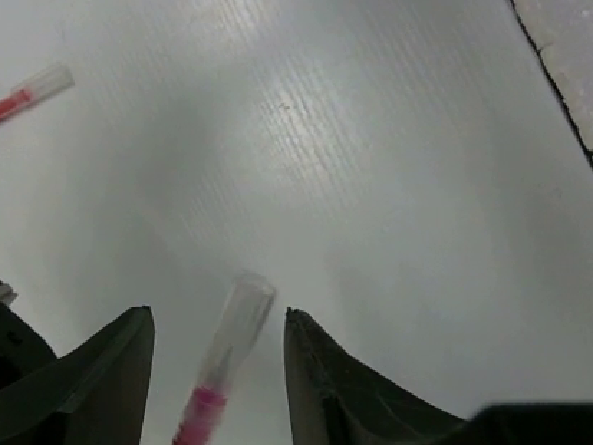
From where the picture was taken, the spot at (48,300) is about 37 cm away.
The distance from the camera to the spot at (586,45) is 30 cm.
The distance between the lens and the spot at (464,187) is 32 cm.
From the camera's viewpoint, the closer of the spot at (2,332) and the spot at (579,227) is the spot at (2,332).
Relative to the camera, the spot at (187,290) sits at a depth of 35 cm.
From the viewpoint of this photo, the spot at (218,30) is 33 cm away.
